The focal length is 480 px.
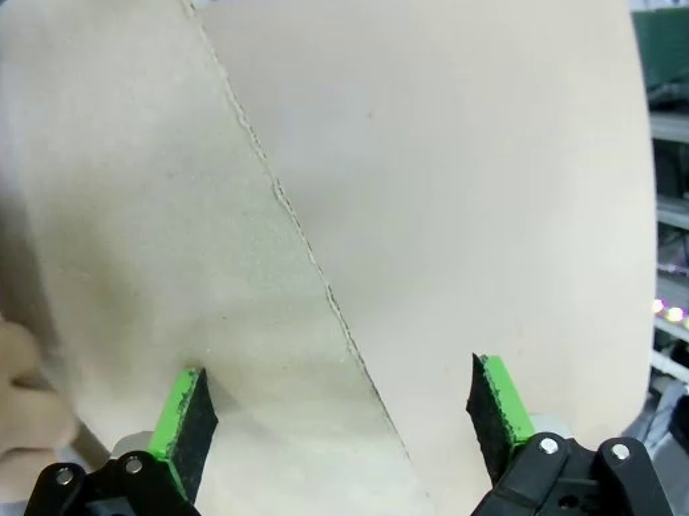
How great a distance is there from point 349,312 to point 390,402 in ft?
0.29

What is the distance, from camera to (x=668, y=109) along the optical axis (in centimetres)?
131.6

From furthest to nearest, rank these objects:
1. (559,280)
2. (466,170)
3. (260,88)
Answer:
(559,280) > (466,170) > (260,88)

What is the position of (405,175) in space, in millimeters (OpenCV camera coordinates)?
(41, -55, 317)

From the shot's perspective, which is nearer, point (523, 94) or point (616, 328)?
point (523, 94)

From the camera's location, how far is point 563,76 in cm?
34.9

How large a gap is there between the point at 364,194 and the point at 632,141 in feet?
0.95

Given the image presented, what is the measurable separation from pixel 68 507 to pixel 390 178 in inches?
10.64

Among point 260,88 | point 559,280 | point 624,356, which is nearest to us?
point 260,88

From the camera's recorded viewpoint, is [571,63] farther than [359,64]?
Yes

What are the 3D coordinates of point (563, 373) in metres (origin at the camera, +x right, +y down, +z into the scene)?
(0.222, 0.115, 0.446)

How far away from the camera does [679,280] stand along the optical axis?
128.5 centimetres

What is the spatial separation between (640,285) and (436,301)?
0.28 meters

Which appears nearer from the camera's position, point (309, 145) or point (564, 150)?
point (309, 145)

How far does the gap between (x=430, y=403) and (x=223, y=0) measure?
0.33m

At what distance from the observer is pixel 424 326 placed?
1.170ft

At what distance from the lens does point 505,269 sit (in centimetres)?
37.4

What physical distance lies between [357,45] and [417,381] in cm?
24.9

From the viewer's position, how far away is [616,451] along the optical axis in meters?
0.09

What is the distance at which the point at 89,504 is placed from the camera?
86 mm

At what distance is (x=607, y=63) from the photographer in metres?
0.37

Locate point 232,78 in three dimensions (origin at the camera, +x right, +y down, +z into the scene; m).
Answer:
(-0.063, -0.102, 0.258)

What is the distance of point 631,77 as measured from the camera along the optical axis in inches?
15.07
